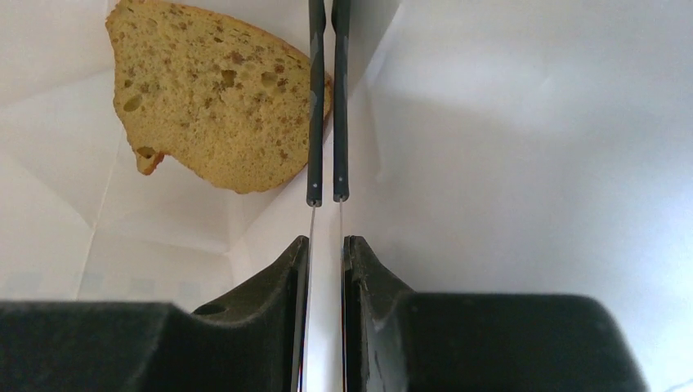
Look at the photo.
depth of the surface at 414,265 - 15 centimeters
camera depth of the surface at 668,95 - 10 centimeters
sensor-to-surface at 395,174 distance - 16 centimeters
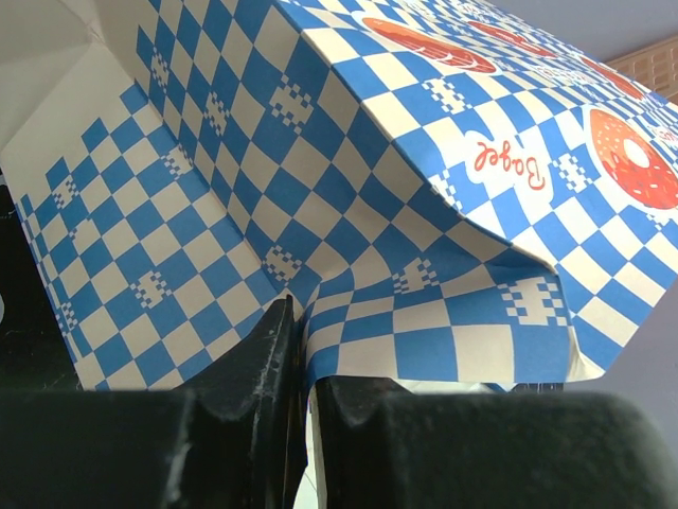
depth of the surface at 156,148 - 17 centimeters
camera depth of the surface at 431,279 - 12 centimeters
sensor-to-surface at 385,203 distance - 12 centimeters
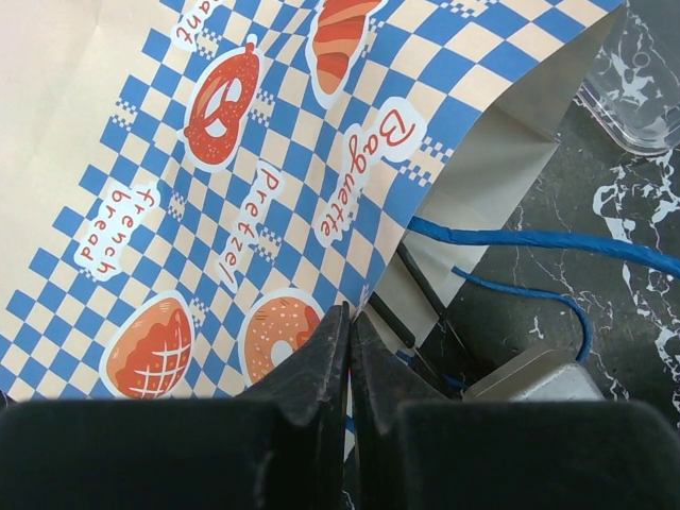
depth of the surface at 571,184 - 31 centimeters
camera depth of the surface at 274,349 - 16 centimeters
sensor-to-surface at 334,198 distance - 15 centimeters
